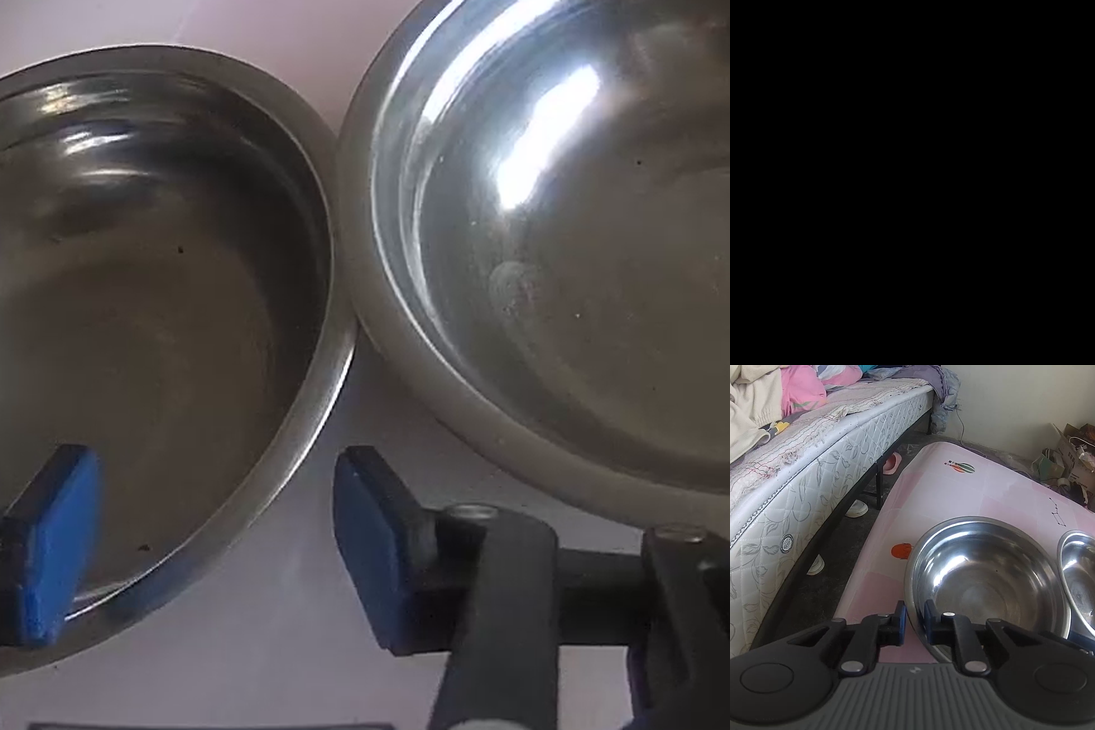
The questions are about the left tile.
Prompt: How far away does the point at (399, 323) sit from the point where this was shot?
1: 17.1cm 2: 50.7cm 3: 9.9cm 4: 29.5cm
Response: 1

Prompt: How far is the point at (499, 557) from where the picture was taken?
1: 9.0cm 2: 18.3cm
Response: 1

Prompt: I'm wondering how far the point at (399, 323) is from the point at (362, 248).
1: 0.9cm 2: 2.0cm
Response: 2

